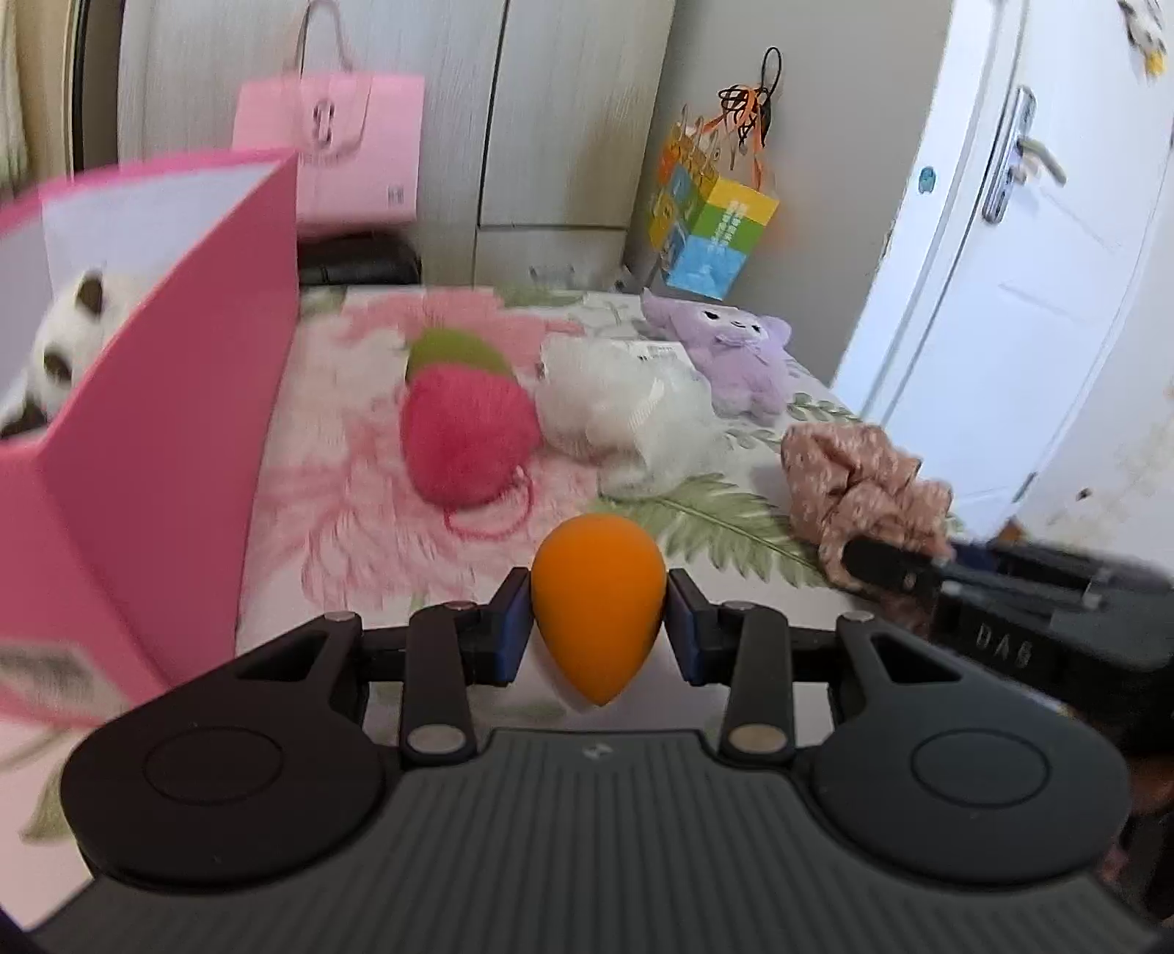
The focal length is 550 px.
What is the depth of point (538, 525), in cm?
21.4
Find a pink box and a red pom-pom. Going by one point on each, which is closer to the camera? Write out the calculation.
Pink box: at (169, 412), depth ≈ 10.5 cm
Red pom-pom: at (467, 441), depth ≈ 19.9 cm
Compare the depths: 10.5 < 19.9
Closer to the camera: pink box
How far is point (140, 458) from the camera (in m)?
0.088
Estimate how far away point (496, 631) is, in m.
0.107
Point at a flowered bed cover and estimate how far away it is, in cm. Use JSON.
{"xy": [353, 470], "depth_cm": 21.6}
